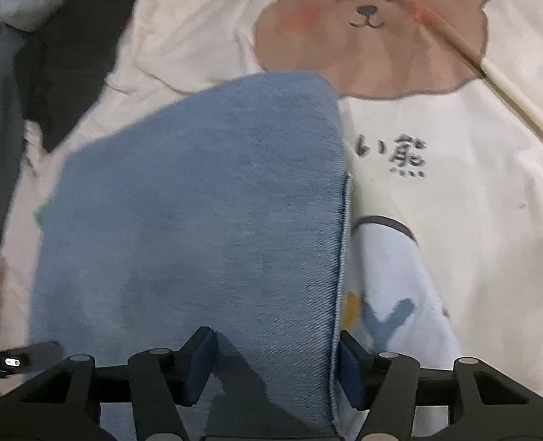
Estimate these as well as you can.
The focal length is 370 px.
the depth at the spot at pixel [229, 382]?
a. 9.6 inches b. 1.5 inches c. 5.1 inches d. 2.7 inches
c.
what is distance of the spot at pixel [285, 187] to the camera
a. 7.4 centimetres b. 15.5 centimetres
b.
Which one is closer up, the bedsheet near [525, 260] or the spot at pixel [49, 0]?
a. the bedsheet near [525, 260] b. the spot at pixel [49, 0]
a.
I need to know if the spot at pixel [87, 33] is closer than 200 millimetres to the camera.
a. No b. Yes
a.
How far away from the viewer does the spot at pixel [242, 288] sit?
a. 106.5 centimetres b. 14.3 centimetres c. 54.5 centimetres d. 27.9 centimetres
b.
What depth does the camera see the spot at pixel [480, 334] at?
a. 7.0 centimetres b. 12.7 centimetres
b.
